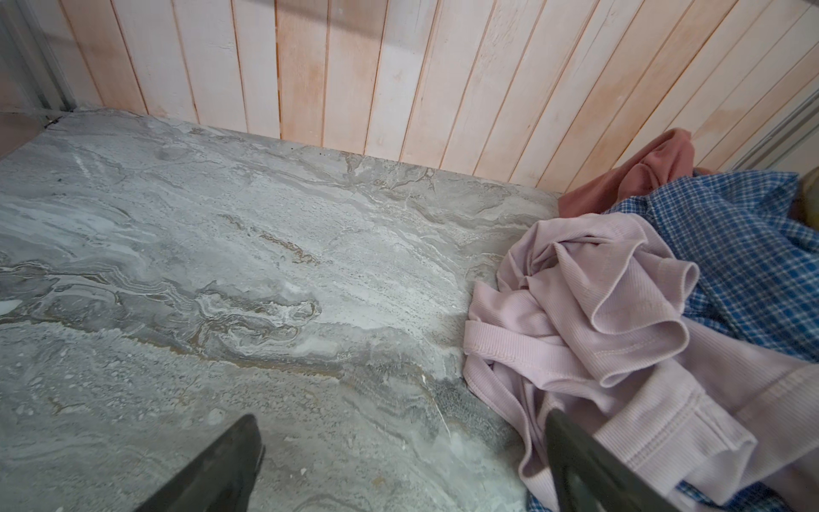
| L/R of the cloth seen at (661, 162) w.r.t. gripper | Right. |
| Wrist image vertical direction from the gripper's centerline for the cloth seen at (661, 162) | Up. |
